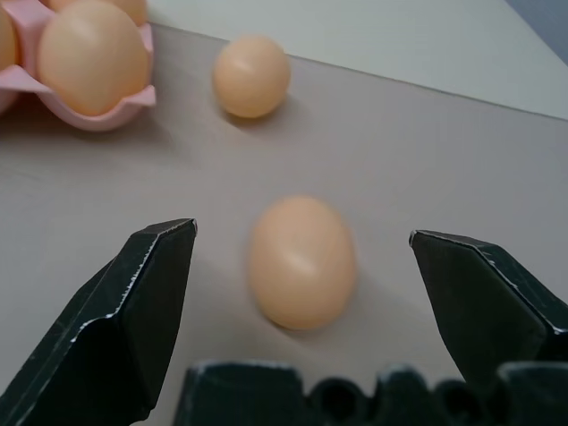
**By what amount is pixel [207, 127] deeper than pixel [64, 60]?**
4.8 cm

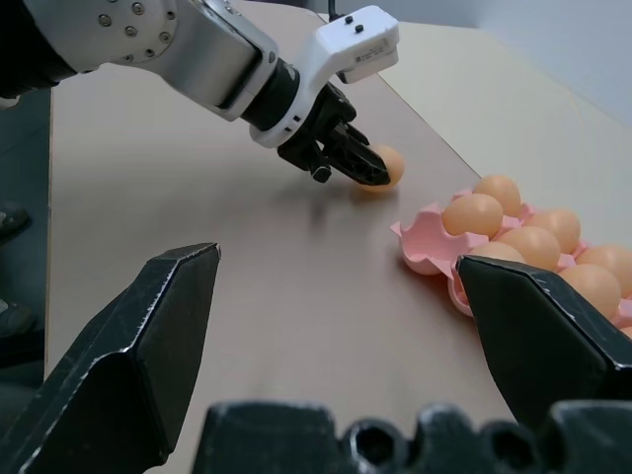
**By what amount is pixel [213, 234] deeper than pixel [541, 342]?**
20.6 cm

